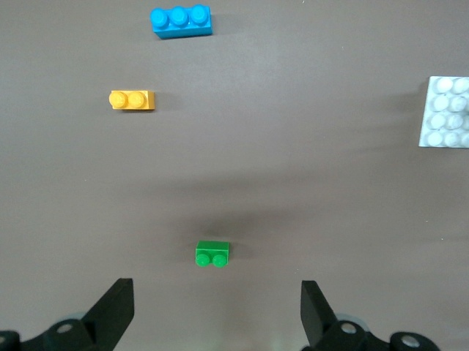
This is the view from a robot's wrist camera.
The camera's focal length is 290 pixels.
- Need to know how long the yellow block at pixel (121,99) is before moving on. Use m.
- 0.072 m
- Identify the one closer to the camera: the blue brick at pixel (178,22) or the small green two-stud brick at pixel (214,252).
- the blue brick
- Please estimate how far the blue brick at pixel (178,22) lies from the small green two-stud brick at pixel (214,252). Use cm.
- 39.9 cm
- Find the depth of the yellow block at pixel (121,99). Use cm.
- 46.7 cm
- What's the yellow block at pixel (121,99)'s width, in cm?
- 3.0 cm
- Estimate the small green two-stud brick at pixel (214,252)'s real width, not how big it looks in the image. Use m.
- 0.042 m
